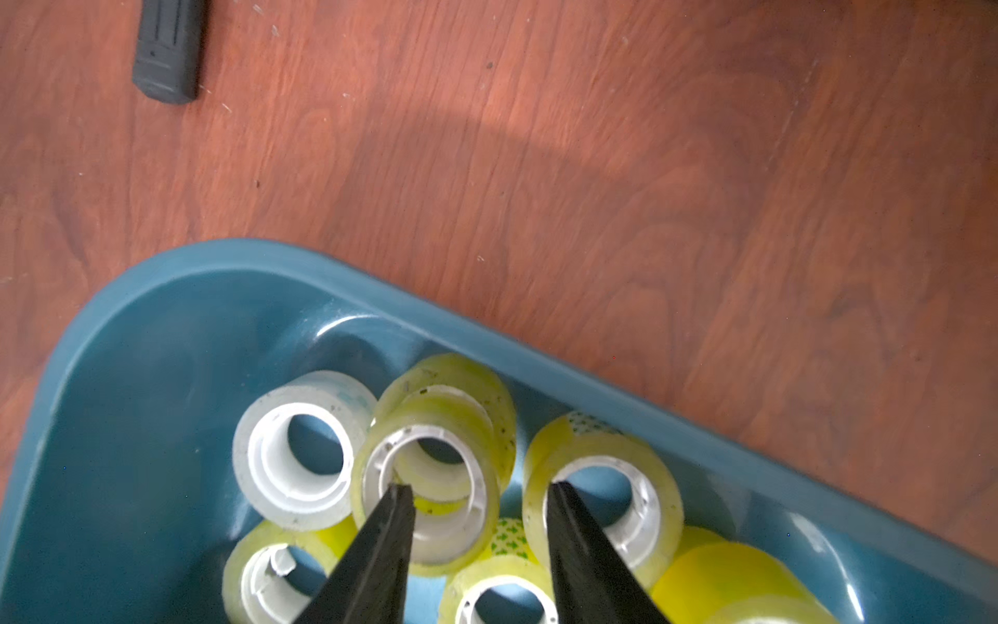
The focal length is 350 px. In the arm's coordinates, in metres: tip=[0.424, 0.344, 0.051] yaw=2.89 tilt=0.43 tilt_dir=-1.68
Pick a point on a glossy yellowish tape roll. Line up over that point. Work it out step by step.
Glossy yellowish tape roll: pixel (507, 564)
Where the gripper would land: (489, 508)
Offset right in the picture ≈ 0.006 m
Offset up in the picture ≈ -0.026 m
Picture right, in the arm's axes = (cos(yaw), sin(yaw)) = (cos(2.89), sin(2.89)) = (-0.969, 0.249)
Picture up, in the arm's axes = (-sin(yaw), cos(yaw)) = (-0.249, -0.969)
Move = offset right × picture right + offset up × picture up = 0.006 × (-0.969, 0.249) + (-0.026) × (-0.249, -0.969) = (0.001, 0.027) m
Goal = tip + move = (0.424, 0.344) + (0.001, 0.027) = (0.425, 0.371) m
Distance to move = √(0.001² + 0.027²) = 0.027 m
Lined up already (within 0.02 m)? 0.027 ≥ 0.02, so no
